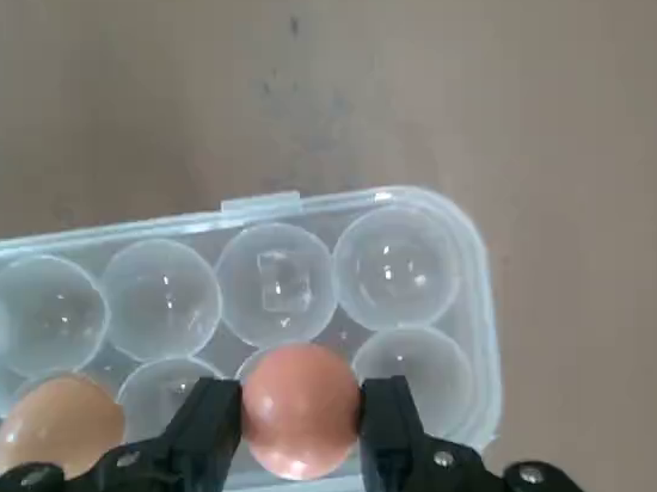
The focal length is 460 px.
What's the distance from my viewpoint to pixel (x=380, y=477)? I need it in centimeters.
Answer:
Around 10.3 centimetres
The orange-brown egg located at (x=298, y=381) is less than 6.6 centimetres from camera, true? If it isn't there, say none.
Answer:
No
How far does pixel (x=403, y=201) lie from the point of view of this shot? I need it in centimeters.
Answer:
Around 17.5 centimetres
